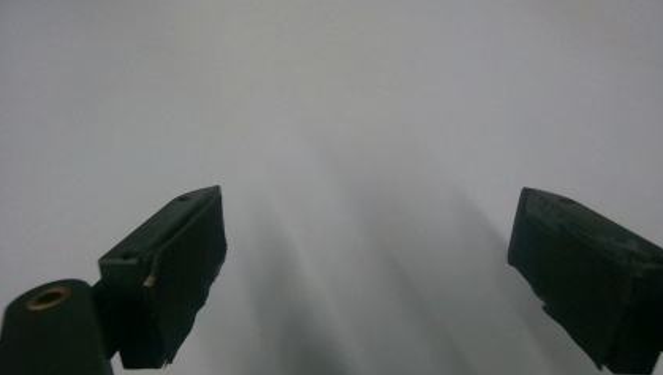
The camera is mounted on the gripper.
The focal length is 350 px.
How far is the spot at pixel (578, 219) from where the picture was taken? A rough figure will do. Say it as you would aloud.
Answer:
Three inches
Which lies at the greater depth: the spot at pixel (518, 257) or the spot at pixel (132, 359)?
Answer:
The spot at pixel (518, 257)
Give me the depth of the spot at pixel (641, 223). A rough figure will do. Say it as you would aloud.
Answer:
Six inches
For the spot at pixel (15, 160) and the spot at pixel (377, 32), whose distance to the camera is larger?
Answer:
The spot at pixel (377, 32)
